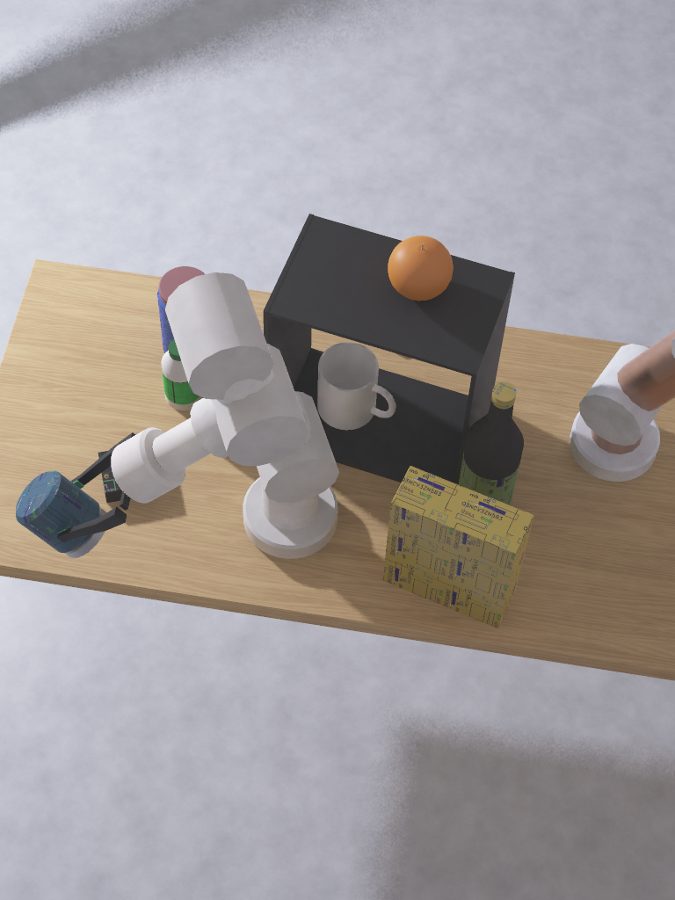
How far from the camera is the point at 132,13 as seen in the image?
3829mm

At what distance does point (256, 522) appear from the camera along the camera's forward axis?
2294 millimetres

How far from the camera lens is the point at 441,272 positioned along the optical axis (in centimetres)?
210.9

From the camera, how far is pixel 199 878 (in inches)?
108.48

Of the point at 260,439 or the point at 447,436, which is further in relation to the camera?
the point at 447,436

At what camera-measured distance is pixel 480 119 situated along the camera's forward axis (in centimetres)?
368.0

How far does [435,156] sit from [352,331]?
157.4cm

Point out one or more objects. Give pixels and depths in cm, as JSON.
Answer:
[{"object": "jar", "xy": [58, 512], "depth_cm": 210.3}, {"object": "mug", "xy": [350, 387], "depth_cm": 244.8}]

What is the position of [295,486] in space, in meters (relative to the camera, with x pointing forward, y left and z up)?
(2.159, 0.054, -0.047)

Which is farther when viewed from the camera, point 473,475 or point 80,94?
point 80,94

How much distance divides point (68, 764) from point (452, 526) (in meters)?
1.067

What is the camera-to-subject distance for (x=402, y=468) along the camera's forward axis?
93.69 inches

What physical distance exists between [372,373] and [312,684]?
76.5 centimetres

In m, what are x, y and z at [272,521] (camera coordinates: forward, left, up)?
(2.285, 0.088, -0.098)

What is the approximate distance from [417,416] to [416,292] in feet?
1.138

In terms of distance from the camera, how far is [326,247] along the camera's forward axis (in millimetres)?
2205

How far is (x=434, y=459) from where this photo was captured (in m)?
2.390

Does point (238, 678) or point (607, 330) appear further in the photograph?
point (607, 330)
